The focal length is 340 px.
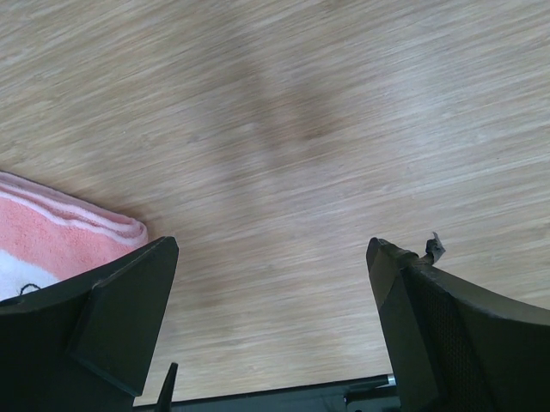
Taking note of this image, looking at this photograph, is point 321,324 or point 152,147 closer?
point 152,147

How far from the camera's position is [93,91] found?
0.755 feet

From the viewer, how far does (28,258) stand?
0.271m

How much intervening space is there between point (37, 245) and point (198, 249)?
0.128 meters

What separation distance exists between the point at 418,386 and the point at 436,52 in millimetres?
183

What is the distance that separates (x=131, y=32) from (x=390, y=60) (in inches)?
6.40

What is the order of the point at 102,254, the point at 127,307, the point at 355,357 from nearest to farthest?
the point at 127,307 → the point at 102,254 → the point at 355,357

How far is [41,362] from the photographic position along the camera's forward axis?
72mm

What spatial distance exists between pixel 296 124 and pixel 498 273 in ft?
0.601

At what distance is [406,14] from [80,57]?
0.208m

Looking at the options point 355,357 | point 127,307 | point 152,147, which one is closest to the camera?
point 127,307

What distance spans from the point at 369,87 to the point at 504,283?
0.582ft

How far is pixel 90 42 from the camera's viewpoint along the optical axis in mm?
218

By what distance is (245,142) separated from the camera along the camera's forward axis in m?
0.230

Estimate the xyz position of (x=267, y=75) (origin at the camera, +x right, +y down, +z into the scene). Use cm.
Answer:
(-0.5, -8.3, 21.2)

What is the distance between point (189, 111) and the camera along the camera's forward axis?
22.7 centimetres

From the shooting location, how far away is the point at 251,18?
20.1cm

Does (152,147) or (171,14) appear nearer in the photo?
(171,14)

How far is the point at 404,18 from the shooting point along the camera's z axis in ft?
0.626

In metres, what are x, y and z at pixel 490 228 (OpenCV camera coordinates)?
(0.149, 0.016, 0.232)

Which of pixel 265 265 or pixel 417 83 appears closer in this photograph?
pixel 417 83

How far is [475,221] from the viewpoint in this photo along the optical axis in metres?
0.232

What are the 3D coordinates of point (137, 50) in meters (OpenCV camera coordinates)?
(-0.090, -0.101, 0.216)
